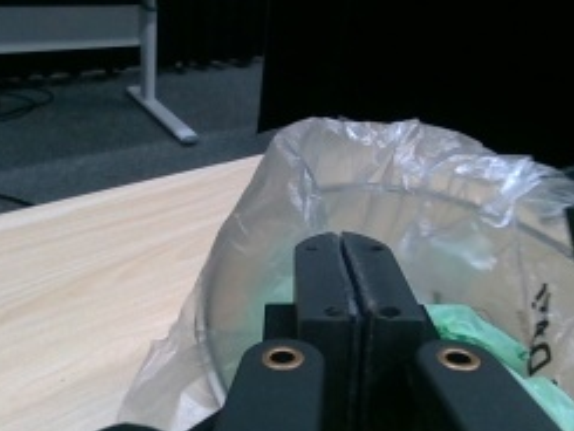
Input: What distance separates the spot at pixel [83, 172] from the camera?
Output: 172 centimetres
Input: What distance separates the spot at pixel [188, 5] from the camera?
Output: 250 centimetres
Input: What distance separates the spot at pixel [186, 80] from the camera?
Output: 251 centimetres
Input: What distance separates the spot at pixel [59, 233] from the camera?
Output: 41 centimetres
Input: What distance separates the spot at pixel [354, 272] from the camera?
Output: 9 centimetres
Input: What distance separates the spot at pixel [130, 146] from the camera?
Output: 191 centimetres
